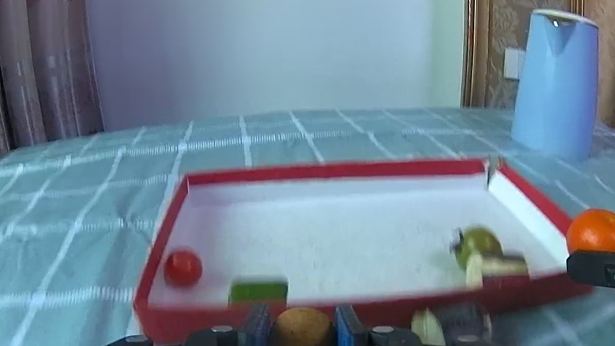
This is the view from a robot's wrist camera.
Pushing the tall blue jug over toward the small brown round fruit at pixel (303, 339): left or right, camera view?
Left

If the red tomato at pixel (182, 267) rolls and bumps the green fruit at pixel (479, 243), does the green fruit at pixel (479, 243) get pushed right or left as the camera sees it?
Right

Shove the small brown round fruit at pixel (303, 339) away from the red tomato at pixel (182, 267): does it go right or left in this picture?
Right

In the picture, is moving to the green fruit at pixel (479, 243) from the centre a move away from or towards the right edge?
Towards

